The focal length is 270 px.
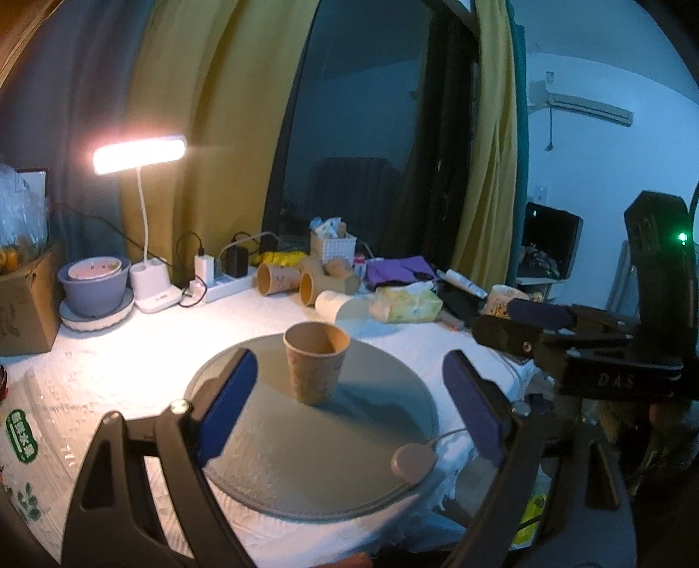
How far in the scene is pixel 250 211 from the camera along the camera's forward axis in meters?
0.587

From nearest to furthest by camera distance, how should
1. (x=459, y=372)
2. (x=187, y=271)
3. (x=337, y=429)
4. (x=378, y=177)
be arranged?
(x=459, y=372) → (x=337, y=429) → (x=187, y=271) → (x=378, y=177)

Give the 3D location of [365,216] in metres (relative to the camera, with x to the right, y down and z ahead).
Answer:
(0.083, -0.244, 1.003)

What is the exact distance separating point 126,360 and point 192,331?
0.132 metres

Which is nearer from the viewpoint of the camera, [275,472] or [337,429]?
[275,472]

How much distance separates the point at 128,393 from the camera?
22.7 cm

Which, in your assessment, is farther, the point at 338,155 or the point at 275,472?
the point at 338,155

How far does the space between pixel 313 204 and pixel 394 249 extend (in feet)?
1.810

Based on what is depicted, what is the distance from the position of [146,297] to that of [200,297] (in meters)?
0.121

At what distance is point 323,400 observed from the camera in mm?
295

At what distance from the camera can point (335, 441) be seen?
24.5 centimetres

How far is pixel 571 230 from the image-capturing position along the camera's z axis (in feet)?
4.045

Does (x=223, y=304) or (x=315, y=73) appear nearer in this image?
(x=223, y=304)

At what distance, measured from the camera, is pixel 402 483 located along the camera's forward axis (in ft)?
0.656

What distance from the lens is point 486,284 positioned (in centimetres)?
113.3

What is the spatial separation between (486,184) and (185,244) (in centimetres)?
117.3

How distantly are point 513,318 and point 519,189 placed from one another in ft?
3.755

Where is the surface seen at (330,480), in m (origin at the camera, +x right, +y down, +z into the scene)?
(-0.012, 0.186, 0.198)

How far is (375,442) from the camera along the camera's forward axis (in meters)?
0.249

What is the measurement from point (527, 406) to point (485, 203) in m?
1.199

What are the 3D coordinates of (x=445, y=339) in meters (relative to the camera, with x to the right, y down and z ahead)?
(0.194, 0.112, 0.477)

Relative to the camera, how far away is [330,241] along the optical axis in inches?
25.81

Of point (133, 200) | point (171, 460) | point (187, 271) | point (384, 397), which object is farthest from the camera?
point (187, 271)
